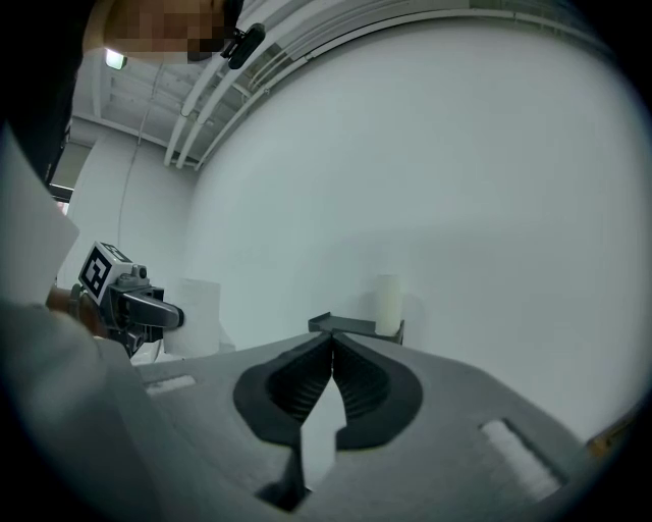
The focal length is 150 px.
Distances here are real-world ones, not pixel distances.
the spot at pixel [334, 213] to the spot at pixel [300, 173] dist - 228mm
distance between the spot at pixel [291, 213] and the spot at pixel [205, 217] - 1079mm
depth to the spot at pixel [302, 252] - 435mm
the spot at pixel [291, 213] camera depth - 480mm
